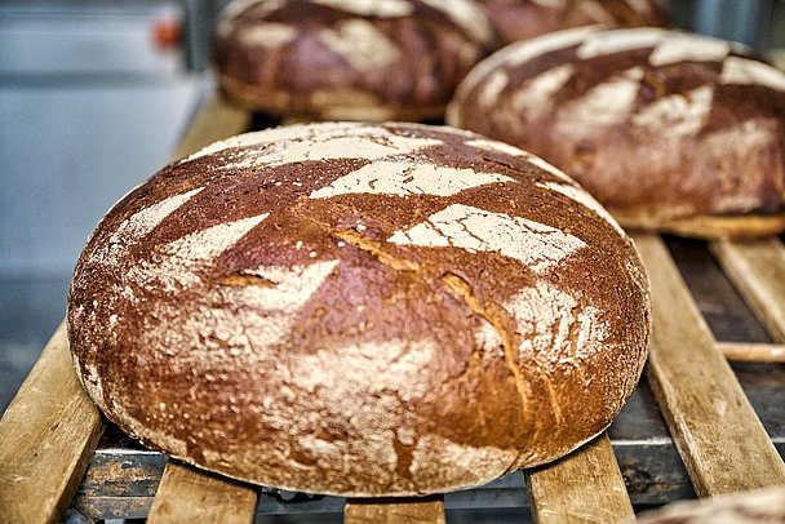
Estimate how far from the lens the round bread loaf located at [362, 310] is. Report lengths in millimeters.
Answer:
733 mm
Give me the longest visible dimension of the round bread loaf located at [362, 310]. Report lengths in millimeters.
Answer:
290 mm
